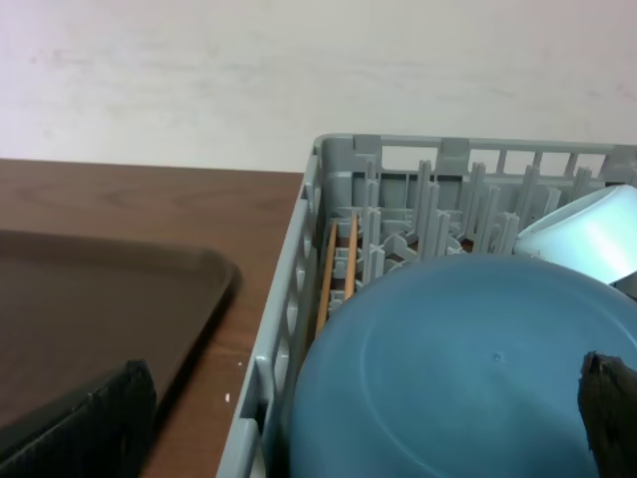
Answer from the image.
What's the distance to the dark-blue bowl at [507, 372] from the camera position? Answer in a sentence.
Measured from the camera, the dark-blue bowl at [507, 372] is 159 mm away.
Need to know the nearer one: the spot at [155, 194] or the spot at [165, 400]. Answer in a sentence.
Of the spot at [155, 194] and the spot at [165, 400], the camera is closer to the spot at [165, 400].
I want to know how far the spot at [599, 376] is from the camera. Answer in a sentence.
Seen from the camera, the spot at [599, 376] lies at a depth of 83 mm.
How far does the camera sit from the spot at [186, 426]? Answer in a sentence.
The z-distance from the camera to the spot at [186, 426] is 279 mm.
